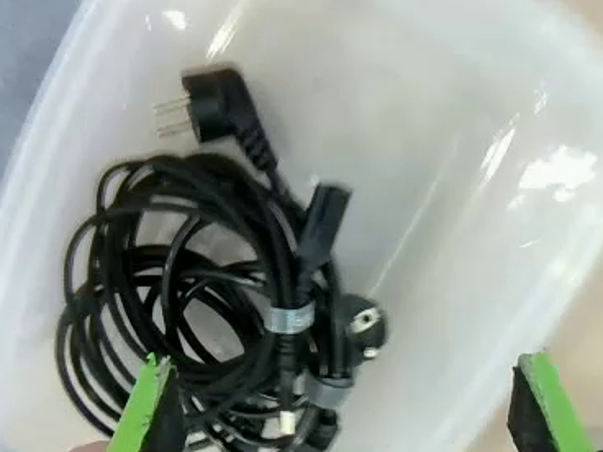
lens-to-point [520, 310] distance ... 227 mm
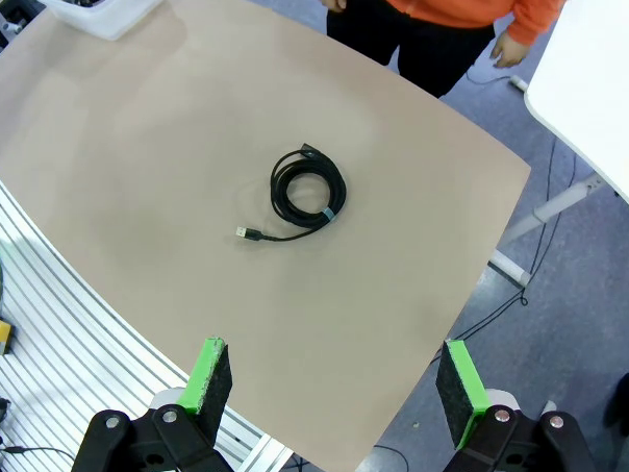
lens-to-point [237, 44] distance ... 640 mm
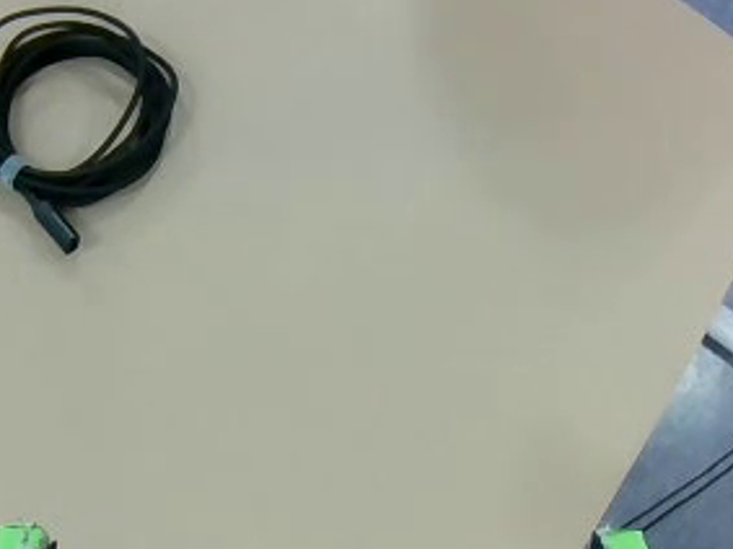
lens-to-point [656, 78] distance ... 611 mm
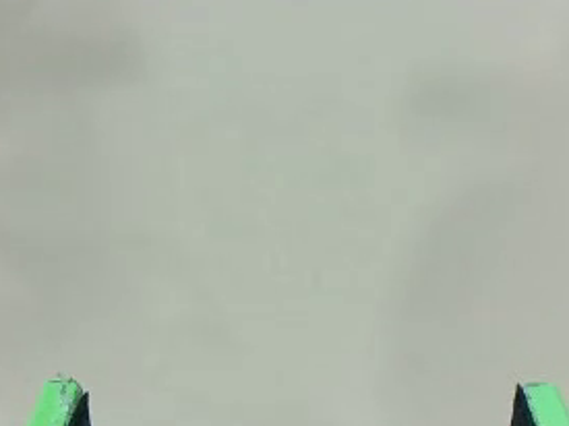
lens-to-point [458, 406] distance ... 406 mm
